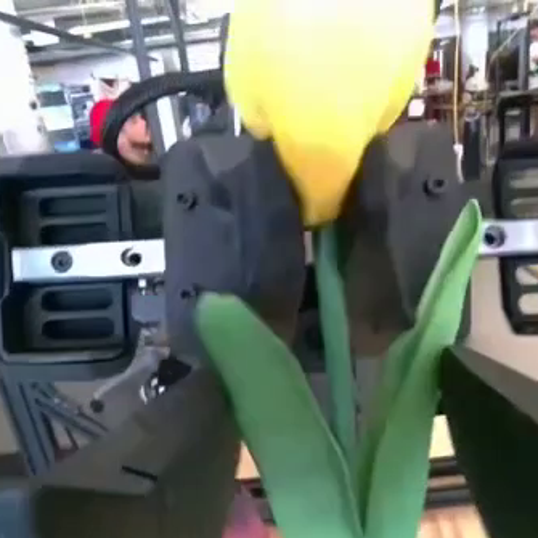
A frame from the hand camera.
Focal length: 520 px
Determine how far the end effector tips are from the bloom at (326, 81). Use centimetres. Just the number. 5.8
